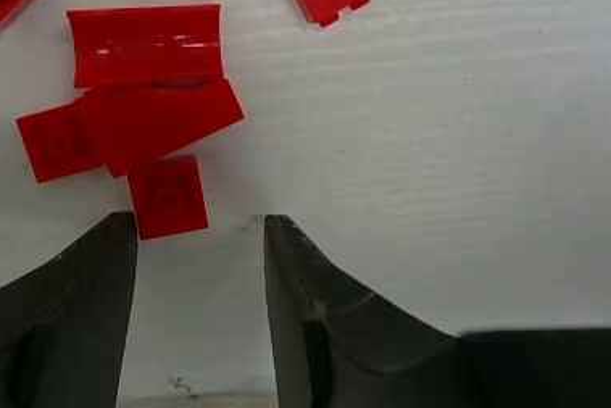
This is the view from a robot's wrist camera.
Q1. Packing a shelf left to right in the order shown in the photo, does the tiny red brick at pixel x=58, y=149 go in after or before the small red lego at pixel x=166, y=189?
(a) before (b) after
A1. (a) before

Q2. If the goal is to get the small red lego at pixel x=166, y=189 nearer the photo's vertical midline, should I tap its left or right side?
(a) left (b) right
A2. (a) left

